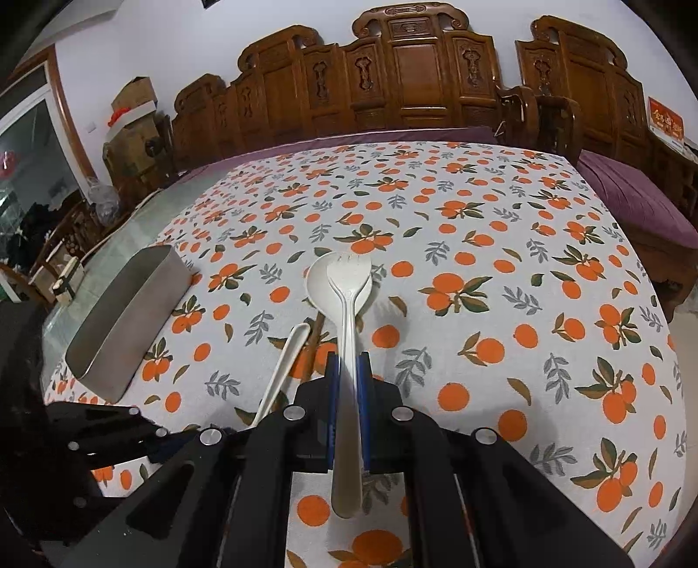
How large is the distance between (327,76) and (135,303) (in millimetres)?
1298

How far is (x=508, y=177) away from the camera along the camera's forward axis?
336 millimetres

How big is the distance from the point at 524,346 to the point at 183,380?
0.289 metres

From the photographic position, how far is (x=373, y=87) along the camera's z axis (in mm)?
942

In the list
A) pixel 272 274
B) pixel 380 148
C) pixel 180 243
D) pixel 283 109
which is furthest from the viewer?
pixel 283 109

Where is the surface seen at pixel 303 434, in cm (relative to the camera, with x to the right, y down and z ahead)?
(-1.3, 4.2, 7.2)

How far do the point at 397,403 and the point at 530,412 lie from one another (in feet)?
0.381

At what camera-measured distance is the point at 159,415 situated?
0.604ft

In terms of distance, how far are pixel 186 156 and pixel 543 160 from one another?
2114 mm

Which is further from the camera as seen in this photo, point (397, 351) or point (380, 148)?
point (380, 148)

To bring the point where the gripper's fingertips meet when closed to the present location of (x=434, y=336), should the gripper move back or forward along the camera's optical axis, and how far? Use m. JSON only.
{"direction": "forward", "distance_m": 0.060}

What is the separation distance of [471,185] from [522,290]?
203 mm

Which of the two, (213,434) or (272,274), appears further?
(272,274)

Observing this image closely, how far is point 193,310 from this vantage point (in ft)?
0.892

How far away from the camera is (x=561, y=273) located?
197mm

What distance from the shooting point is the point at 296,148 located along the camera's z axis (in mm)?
1092

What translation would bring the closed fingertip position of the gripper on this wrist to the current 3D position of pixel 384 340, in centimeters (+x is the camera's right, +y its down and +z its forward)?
(2.7, -0.3, 6.9)

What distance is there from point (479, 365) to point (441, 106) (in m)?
1.152

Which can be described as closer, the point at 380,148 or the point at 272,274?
the point at 272,274

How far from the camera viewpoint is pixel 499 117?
78.0 centimetres

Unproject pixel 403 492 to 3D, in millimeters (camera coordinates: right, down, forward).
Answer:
(32, 113, 121)

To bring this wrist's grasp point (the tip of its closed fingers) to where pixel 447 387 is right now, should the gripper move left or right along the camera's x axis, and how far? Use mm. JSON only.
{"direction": "right", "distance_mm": 65}

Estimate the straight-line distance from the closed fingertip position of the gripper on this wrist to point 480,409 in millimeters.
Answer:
92

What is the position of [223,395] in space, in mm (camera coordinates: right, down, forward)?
(-101, 81, 191)

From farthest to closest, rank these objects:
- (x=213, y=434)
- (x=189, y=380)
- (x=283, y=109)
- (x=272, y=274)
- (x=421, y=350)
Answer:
(x=283, y=109) → (x=272, y=274) → (x=189, y=380) → (x=421, y=350) → (x=213, y=434)

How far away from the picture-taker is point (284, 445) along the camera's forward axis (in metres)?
0.065

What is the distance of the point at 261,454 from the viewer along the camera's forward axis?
0.060 m
